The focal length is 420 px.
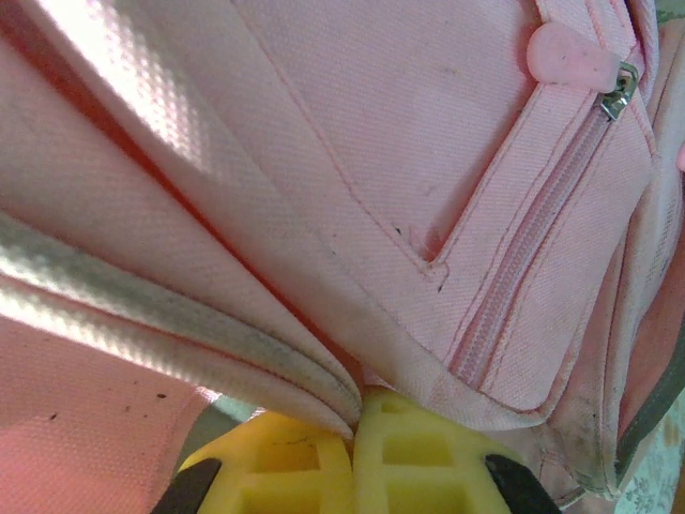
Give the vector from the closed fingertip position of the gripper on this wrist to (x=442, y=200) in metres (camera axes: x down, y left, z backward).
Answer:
(-0.048, -0.022, -0.010)

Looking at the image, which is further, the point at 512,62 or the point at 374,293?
the point at 512,62

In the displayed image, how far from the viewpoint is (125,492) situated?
8.7 centimetres

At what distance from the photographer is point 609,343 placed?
0.13 metres

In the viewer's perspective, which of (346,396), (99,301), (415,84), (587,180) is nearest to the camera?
(99,301)

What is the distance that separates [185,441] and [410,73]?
0.10 meters

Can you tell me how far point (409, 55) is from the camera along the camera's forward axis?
0.319 feet

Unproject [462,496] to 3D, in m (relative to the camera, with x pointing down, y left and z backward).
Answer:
(0.033, -0.016, -0.057)

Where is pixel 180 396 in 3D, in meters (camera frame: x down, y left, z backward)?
(0.029, 0.035, -0.088)

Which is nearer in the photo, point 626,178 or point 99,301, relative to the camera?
point 99,301

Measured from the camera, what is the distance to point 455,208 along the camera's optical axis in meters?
0.11

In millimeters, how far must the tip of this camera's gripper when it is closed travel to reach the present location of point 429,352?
21

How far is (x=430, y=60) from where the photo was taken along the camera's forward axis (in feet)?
0.33

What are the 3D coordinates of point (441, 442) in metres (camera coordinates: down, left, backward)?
(0.031, -0.016, -0.069)

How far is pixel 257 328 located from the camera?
6.9 centimetres

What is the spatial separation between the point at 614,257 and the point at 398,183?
87mm

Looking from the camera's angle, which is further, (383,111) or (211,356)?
(383,111)

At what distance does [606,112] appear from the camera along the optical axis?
12.4 cm

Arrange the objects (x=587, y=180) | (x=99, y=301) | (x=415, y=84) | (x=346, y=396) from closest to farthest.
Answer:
(x=99, y=301) → (x=346, y=396) → (x=415, y=84) → (x=587, y=180)

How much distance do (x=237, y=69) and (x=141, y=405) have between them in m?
0.07

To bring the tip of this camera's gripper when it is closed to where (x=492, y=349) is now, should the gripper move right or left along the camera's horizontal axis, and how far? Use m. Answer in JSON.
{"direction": "right", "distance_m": 0.036}

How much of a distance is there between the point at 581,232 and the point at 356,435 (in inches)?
3.65

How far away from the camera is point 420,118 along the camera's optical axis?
0.10m

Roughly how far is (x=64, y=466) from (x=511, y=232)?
4.50 inches

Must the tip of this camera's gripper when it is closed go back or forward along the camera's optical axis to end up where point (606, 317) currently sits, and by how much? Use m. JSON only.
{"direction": "forward", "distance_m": 0.041}

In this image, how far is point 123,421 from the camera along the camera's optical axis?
85 mm

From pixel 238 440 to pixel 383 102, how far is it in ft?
0.25
